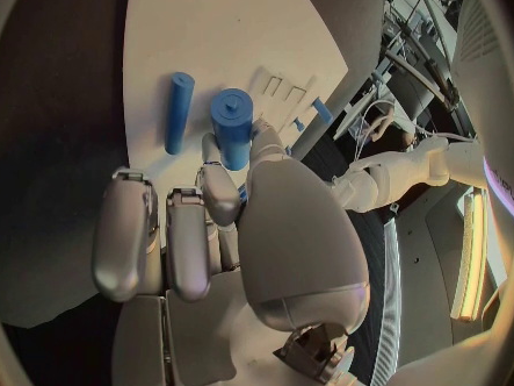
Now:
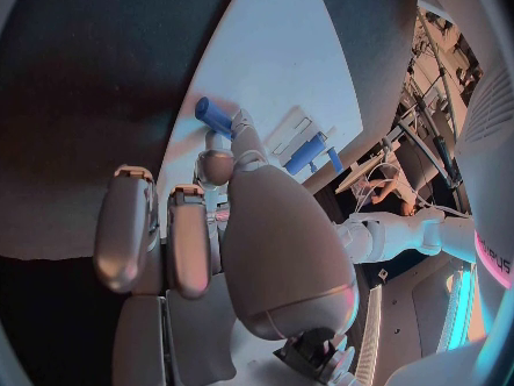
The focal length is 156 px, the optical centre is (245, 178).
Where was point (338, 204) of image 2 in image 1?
[338, 149]
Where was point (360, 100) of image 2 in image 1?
[337, 38]
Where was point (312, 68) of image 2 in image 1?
[265, 17]
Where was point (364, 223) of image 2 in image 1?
[366, 170]
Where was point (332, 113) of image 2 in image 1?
[307, 61]
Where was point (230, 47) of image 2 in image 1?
[150, 37]
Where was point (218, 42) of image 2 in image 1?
[134, 39]
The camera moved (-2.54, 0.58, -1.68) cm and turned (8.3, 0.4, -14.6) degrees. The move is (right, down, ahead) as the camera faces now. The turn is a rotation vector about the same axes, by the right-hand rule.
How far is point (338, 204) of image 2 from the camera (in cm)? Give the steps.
Match in image 1: (338, 149)
Lens distortion: too large to triangulate
Estimated depth ≈ 220.6 cm
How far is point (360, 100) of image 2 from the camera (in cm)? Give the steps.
Match in image 1: (337, 38)
Lens distortion: too large to triangulate
Estimated depth ≈ 20.5 cm
